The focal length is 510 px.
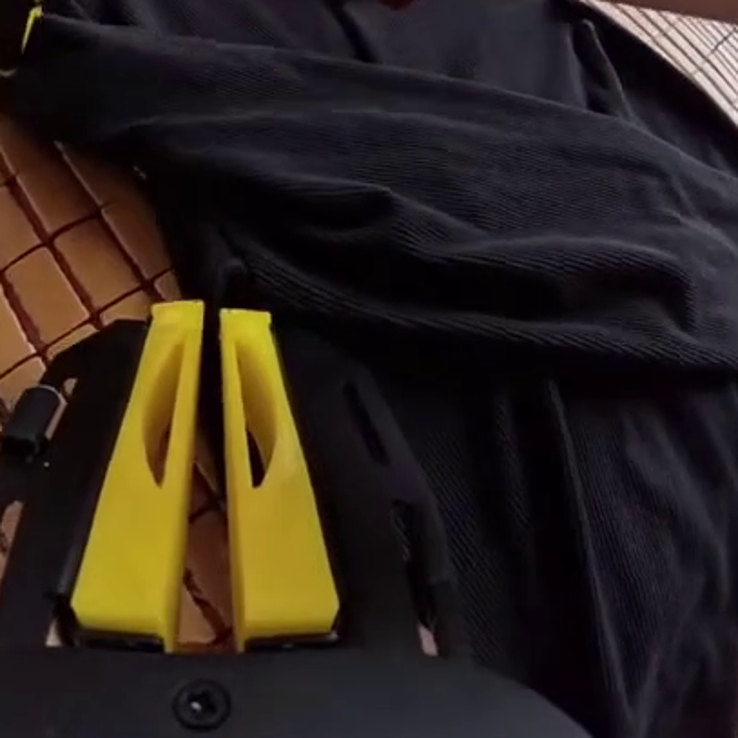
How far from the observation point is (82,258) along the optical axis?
0.177 metres

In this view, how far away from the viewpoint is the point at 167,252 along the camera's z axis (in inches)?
7.37

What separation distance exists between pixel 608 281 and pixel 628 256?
0.016 m

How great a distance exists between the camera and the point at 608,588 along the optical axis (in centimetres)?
20.6

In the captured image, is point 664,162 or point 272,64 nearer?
point 272,64

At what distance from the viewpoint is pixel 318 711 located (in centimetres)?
5.1

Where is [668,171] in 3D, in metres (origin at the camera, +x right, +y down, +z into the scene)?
(0.176, -0.102, 0.258)

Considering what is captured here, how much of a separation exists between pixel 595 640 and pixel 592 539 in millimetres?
42

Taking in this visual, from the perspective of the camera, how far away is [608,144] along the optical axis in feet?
0.809

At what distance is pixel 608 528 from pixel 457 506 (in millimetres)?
74

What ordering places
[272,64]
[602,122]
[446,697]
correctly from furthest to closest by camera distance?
[602,122], [272,64], [446,697]

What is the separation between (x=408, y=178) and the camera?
0.207 m

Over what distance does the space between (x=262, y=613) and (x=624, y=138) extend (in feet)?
0.943

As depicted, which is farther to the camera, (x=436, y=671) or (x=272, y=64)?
(x=272, y=64)

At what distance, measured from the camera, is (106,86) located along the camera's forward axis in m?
0.175

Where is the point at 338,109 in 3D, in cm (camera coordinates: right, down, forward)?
(-0.9, -11.2, 20.6)

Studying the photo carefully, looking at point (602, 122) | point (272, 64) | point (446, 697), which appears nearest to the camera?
point (446, 697)

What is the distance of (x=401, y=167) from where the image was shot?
20.7cm

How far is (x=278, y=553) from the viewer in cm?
7.3

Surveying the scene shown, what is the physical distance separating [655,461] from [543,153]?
0.151 m

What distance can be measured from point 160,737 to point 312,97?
22.6 centimetres

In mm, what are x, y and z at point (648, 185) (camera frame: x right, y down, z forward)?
(156, -91, 252)
